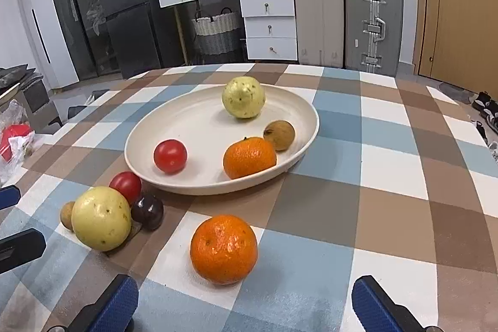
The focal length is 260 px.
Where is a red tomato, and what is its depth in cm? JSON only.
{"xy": [125, 186], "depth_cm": 22.2}
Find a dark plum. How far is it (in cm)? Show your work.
Position in the image: (147, 212)
Edge pixels: (138, 223), (160, 199)
Apparent span = √((160 - 138)² + (223 - 199)²) = 33 px
True span ≈ 2.7 cm
Distance from the camera = focal length · true span / apparent span = 260 · 2.7 / 33 = 21.3 cm
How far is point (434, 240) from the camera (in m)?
0.173
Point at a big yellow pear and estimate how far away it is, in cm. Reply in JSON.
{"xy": [101, 218], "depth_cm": 17.1}
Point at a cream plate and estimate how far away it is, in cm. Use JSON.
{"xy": [165, 133], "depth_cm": 31.5}
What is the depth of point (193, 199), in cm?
23.6
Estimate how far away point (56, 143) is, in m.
0.385
